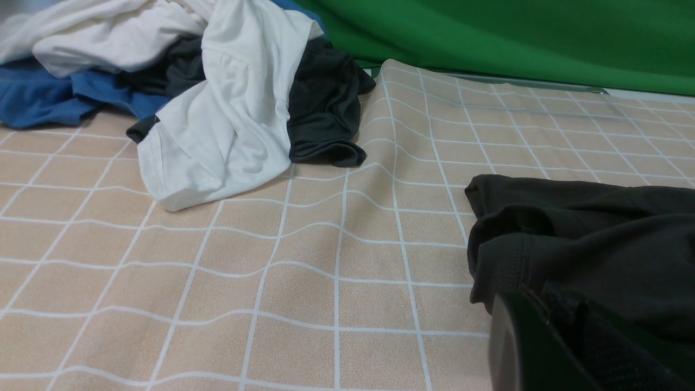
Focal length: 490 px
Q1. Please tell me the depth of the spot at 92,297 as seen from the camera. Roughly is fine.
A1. approximately 29 centimeters

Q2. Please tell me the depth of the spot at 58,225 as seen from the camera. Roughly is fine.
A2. approximately 34 centimeters

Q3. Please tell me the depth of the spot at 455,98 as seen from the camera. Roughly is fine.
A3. approximately 57 centimeters

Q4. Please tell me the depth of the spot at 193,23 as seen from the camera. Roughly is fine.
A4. approximately 47 centimeters

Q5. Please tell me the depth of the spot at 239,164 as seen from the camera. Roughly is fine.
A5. approximately 41 centimeters

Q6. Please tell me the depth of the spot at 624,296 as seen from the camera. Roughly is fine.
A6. approximately 25 centimeters

